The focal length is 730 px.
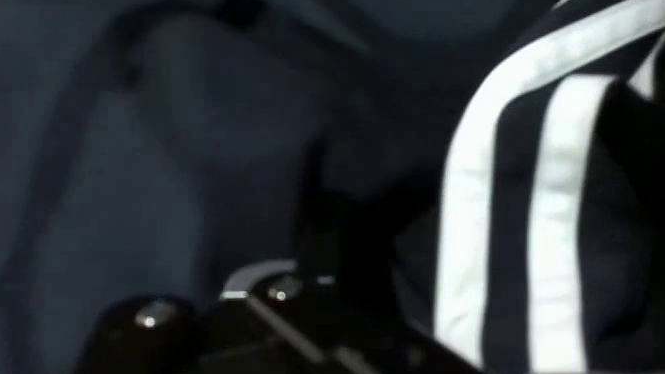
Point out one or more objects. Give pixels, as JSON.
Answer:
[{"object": "black clothes", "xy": [72, 206]}]

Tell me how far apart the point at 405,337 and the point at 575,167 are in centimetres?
6.5

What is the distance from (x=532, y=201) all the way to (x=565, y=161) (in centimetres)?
1.0

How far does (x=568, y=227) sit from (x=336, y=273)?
0.155 feet

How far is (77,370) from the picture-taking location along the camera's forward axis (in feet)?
0.336

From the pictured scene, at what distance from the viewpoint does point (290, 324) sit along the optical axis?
0.109m

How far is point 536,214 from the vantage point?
0.143 metres

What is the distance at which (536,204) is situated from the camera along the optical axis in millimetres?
143

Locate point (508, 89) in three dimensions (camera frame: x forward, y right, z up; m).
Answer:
(0.152, 0.037, 0.021)

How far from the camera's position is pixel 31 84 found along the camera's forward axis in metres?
0.183

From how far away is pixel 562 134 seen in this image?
0.469 ft

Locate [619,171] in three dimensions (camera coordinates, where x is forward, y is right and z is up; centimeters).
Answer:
(14.4, 5.8, 0.3)

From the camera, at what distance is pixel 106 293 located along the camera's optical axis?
164mm

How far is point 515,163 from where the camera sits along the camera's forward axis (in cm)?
14.6
